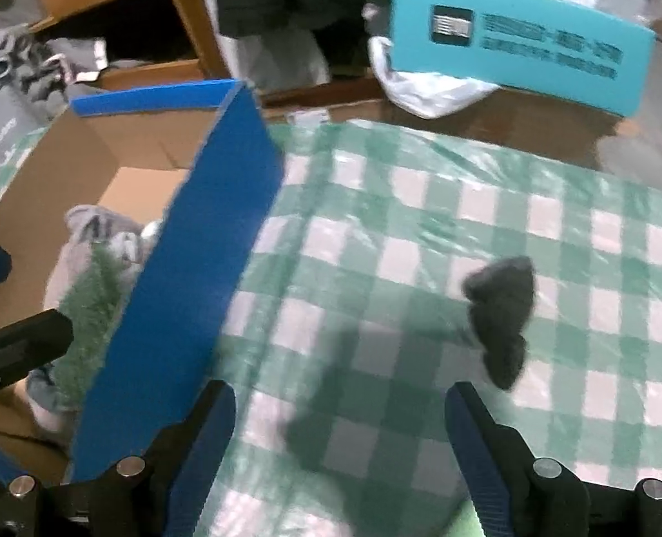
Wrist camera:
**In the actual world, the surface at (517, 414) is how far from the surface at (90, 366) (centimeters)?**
29.2

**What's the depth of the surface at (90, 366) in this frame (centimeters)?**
22.3

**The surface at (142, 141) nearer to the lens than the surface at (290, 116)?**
Yes

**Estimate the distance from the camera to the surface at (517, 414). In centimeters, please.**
24.0

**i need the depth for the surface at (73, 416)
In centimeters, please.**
24.5

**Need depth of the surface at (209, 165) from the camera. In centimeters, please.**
23.4

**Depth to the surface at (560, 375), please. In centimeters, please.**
24.7

